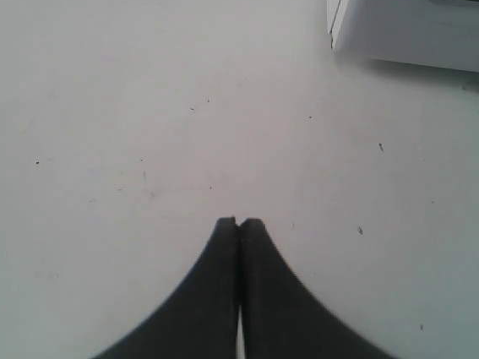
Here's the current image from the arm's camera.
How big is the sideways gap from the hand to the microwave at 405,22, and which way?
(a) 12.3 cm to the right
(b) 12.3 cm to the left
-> (a)
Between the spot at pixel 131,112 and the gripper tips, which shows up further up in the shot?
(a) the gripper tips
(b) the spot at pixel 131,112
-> (b)
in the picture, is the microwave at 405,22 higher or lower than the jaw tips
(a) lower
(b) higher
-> (b)
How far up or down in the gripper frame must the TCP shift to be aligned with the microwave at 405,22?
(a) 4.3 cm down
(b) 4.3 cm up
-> (b)
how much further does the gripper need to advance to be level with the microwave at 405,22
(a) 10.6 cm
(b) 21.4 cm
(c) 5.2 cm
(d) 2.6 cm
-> (b)
